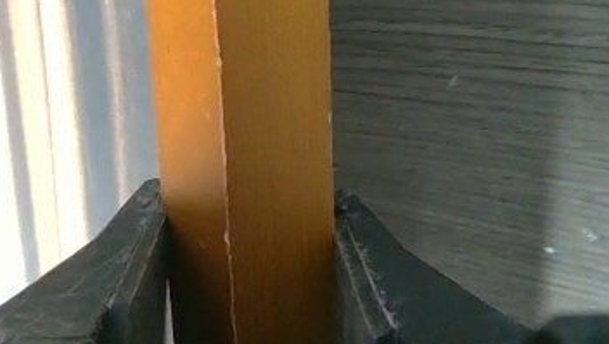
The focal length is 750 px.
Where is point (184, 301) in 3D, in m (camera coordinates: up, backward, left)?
(-0.022, -0.128, 0.021)

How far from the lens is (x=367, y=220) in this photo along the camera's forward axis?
0.124 m

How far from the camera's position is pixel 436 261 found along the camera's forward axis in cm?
22.0

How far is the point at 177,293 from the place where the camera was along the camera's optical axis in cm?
12.9

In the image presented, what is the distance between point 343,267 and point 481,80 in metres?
0.098

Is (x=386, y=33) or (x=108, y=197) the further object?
(x=108, y=197)

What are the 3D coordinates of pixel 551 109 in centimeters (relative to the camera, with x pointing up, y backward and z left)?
(1.6, -19.0, -6.2)

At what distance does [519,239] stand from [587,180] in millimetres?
25

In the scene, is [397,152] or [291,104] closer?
[291,104]

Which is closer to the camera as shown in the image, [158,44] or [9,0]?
[158,44]

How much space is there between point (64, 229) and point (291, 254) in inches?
8.54

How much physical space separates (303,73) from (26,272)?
26.6 centimetres

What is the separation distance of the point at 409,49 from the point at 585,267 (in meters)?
0.073

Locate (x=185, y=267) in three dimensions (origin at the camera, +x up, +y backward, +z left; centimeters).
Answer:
(-1.6, -12.6, 2.0)

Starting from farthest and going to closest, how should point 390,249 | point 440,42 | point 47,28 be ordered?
point 47,28, point 440,42, point 390,249

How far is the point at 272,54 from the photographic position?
0.115 m

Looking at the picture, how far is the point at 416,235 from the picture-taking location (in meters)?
0.221

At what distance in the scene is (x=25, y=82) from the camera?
1.012ft

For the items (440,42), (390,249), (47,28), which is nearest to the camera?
(390,249)

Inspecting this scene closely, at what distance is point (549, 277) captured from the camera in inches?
7.96

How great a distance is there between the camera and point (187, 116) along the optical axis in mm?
118

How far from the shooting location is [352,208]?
0.131m

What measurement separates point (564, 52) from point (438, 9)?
0.113 ft
